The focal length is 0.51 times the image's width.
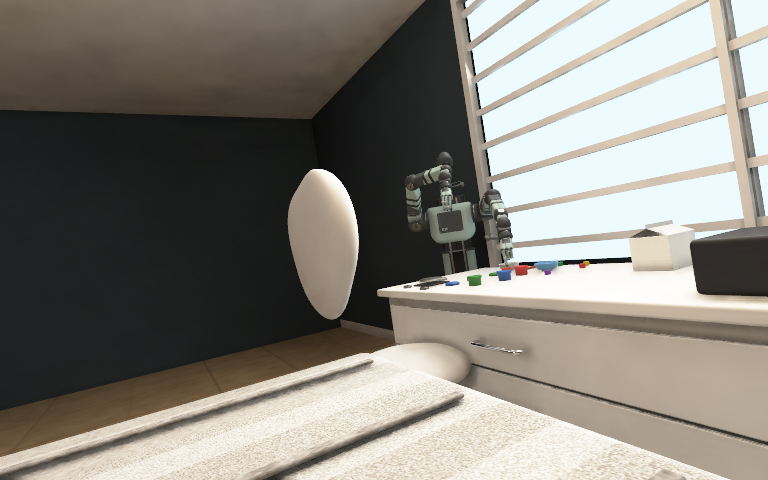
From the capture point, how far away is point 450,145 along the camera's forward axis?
2947 mm

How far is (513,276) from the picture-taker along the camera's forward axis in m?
1.683

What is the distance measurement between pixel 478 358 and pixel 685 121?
4.049 feet

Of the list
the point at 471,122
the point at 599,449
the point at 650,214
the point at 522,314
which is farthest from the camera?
the point at 471,122

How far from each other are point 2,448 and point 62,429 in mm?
307

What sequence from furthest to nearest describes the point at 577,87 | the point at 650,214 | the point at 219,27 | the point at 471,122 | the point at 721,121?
1. the point at 219,27
2. the point at 471,122
3. the point at 577,87
4. the point at 650,214
5. the point at 721,121

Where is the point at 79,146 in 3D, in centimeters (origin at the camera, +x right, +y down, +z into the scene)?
(-300.9, -92.4, 399.7)

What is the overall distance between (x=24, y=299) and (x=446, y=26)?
433.4cm

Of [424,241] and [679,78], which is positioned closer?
[679,78]

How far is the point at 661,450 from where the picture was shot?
901mm

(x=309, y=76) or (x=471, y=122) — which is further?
(x=309, y=76)

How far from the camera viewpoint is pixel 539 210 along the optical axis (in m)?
2.309

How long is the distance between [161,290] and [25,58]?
7.447 feet

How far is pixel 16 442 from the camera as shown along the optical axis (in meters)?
2.706

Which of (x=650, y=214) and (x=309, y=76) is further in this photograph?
(x=309, y=76)

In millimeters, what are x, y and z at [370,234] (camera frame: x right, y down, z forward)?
(-140, -57, 4187)

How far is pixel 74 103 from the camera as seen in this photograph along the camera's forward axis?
12.539 ft

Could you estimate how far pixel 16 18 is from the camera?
255.3cm

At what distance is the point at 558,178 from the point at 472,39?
3.634 feet

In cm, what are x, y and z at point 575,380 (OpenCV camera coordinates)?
(50.7, 37.2, 107.1)

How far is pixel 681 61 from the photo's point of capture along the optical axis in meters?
1.570

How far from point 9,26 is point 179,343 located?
2991mm

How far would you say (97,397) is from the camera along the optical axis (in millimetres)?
3526
